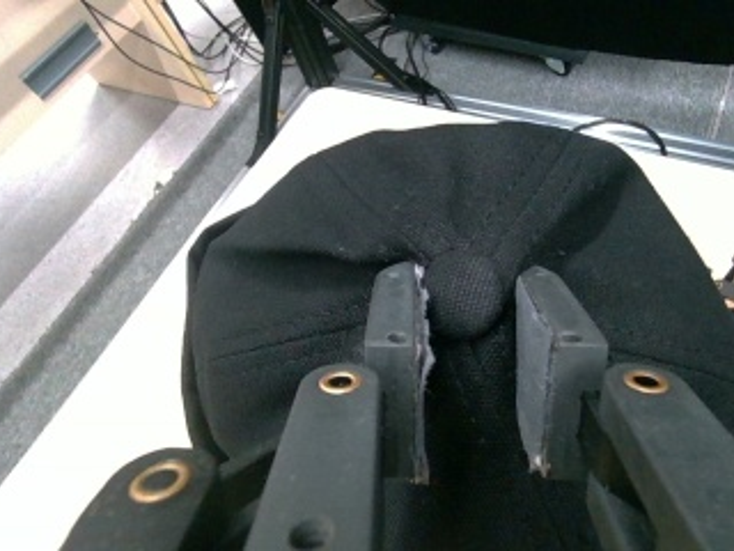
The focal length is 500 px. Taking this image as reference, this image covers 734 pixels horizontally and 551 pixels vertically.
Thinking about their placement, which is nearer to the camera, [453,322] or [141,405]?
[453,322]

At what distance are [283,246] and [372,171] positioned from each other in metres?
0.035

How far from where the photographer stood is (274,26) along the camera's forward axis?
1.342 m

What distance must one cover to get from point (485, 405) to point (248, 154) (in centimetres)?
159.1

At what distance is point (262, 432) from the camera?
11.2cm

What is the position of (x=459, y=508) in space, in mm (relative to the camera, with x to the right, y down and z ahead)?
(18, 45, 95)

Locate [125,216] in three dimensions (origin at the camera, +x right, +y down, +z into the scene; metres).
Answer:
(-0.697, -0.170, 1.510)

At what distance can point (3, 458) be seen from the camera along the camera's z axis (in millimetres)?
1213

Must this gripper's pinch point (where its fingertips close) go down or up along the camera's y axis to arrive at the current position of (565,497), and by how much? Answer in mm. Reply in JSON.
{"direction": "down", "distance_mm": 35}

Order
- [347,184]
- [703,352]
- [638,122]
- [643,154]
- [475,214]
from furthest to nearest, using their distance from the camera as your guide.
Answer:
[638,122] > [643,154] > [347,184] > [475,214] > [703,352]

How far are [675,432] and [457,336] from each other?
1.99 inches

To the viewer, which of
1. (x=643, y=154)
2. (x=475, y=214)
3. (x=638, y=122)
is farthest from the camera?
(x=638, y=122)

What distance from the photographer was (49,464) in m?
0.455

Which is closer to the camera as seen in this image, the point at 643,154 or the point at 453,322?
the point at 453,322

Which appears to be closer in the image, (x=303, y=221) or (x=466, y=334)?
(x=466, y=334)

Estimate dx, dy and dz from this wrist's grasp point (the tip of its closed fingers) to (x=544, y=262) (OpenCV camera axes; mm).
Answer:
(21, -11, 1)

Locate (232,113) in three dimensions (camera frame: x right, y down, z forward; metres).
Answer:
(-0.430, -0.525, 1.659)

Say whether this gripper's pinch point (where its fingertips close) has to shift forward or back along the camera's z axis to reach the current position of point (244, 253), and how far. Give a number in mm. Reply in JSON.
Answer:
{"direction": "forward", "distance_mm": 26}

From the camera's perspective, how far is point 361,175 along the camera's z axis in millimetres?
143

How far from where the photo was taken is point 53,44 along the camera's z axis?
4.110ft

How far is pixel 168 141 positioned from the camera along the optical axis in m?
1.637

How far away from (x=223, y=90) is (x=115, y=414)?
1470 mm

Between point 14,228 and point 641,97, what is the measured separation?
1848 mm

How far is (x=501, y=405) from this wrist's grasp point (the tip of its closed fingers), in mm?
24

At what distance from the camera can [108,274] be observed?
4.763ft

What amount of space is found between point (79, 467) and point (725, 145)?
4.461 ft

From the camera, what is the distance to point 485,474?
95 mm
